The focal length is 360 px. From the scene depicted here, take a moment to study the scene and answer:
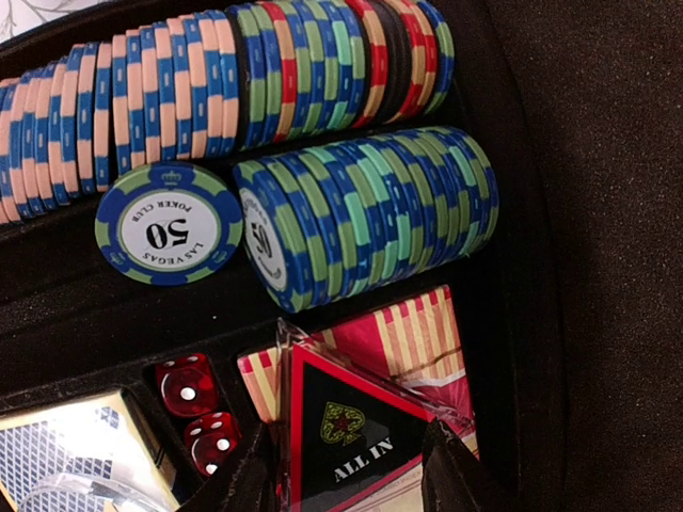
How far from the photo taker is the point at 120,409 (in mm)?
79

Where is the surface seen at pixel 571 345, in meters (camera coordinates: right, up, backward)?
(0.075, -0.030, -0.100)

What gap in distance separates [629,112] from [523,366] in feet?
0.260

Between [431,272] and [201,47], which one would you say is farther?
[431,272]

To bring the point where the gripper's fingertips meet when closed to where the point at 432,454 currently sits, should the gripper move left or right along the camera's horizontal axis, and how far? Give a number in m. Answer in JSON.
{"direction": "right", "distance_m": 0.022}

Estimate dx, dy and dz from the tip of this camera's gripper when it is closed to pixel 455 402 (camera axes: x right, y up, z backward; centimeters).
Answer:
(3.5, 0.5, -1.3)

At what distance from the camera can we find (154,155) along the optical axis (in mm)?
73

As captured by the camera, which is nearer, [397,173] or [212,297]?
[397,173]

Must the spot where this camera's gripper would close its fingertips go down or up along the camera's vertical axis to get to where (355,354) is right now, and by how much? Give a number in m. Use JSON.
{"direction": "up", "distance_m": 0.025}

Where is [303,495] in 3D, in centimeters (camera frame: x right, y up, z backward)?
(-1.1, -6.7, -8.5)

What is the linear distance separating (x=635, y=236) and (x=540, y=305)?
36 mm

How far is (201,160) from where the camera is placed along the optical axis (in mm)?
84

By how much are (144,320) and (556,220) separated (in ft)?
0.409

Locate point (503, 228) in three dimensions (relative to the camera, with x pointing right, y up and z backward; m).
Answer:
(0.044, 0.007, -0.093)

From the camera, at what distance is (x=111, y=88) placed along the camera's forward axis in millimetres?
61

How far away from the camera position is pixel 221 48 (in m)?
0.066

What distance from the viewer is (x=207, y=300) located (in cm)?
10.0

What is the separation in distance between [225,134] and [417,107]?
2.01 inches

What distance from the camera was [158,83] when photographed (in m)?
0.064

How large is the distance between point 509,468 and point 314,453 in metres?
0.072

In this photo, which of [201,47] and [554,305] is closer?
[201,47]

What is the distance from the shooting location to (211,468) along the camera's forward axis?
89 millimetres

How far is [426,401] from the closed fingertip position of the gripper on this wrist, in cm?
2.5

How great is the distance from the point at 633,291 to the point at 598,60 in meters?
0.066

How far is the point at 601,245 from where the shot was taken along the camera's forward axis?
8.7cm
